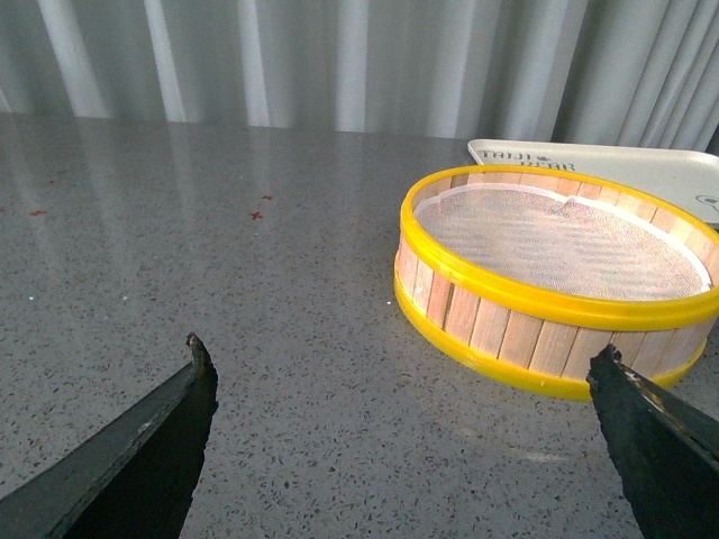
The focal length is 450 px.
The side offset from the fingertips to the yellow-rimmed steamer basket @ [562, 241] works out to 6.2 inches right.
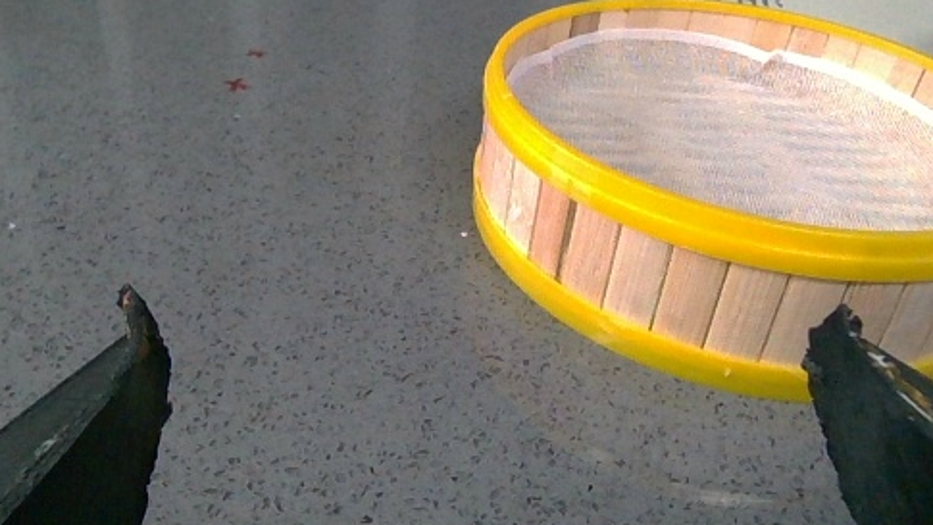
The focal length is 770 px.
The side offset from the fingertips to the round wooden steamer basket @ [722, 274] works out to 3.5 inches right.
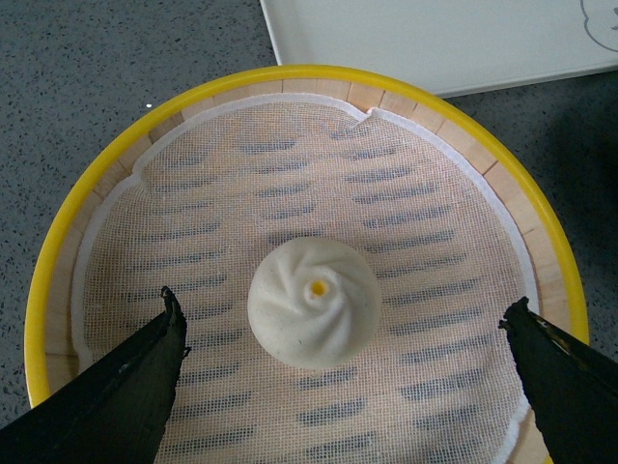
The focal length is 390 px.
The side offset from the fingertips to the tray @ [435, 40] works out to 3.4 inches right.
